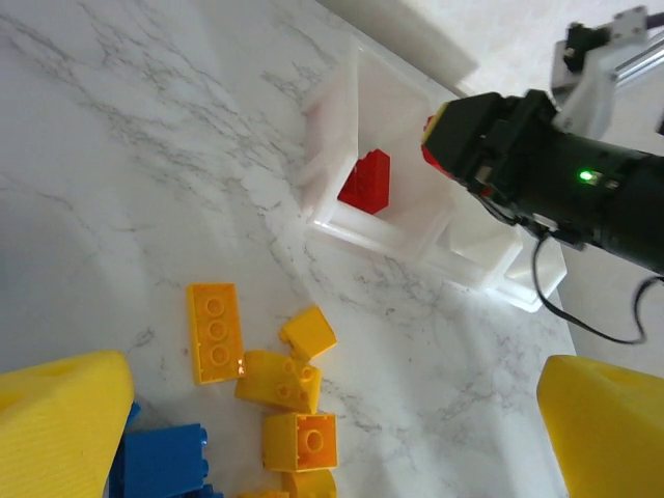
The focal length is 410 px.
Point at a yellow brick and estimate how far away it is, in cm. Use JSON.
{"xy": [309, 334], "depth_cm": 29.7}
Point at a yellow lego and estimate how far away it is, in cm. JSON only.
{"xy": [213, 301], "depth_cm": 27.2}
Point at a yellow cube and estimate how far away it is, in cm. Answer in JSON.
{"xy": [314, 482], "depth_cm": 26.6}
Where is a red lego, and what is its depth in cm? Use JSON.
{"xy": [365, 191], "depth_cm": 39.9}
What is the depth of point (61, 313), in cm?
22.4
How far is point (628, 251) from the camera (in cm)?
20.9
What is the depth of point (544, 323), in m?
0.59
